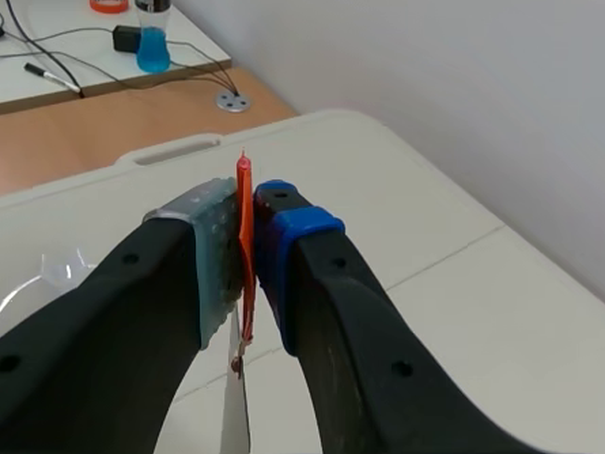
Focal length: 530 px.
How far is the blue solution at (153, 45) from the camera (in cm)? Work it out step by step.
Actual size ≈ 9.0 cm
Opposite edges: (153, 27), (153, 72)
Apparent size = 72 - 27 = 45 px
Distance from the camera = focal length · actual size / apparent size = 530 · 9.0 / 45 = 106.0 cm
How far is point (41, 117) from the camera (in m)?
0.948
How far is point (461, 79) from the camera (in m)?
0.743
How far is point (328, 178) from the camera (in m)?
0.616
